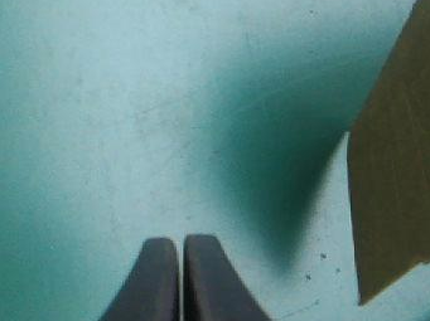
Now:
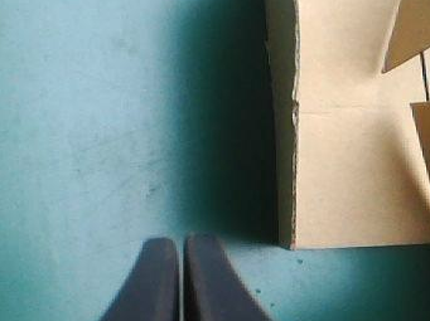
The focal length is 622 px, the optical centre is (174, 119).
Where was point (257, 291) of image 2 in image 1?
[322, 257]
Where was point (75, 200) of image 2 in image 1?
[137, 161]
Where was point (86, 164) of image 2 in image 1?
[148, 125]
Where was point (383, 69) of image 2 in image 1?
out of view
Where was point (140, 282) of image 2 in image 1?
on the gripper
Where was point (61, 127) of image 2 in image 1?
[122, 87]
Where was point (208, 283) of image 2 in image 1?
on the gripper
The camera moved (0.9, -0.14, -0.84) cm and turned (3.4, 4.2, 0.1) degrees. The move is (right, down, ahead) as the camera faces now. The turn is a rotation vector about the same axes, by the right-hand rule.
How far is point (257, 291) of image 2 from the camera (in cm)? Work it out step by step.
In image 1: (322, 257)
Lens distortion: small
Without the rotation = (322, 257) rotated by (-3.4, -4.2, -0.1) degrees = (277, 294)
Disparity in x = 277 - 257 = 20 px
Pixels from centre = 277 - 174 = 103 px
Depth = (focal length * move right - pixels from centre * move ahead) / disparity = (622 * 0.9 - 103 * (-0.84)) / 20 = (559.8 - (-86.52)) / 20 = 646.32 / 20 = 32.3 cm
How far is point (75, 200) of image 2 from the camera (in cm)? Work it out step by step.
In image 1: (137, 161)
Lens distortion: small
Without the rotation = (137, 161) rotated by (-3.4, -4.2, -0.1) degrees = (91, 199)
Disparity in x = 91 - 75 = 16 px
Pixels from centre = 91 - 174 = -83 px
Depth = (focal length * move right - pixels from centre * move ahead) / disparity = (622 * 0.9 - (-83) * (-0.84)) / 16 = (559.8 - 69.72) / 16 = 490.08 / 16 = 30.6 cm
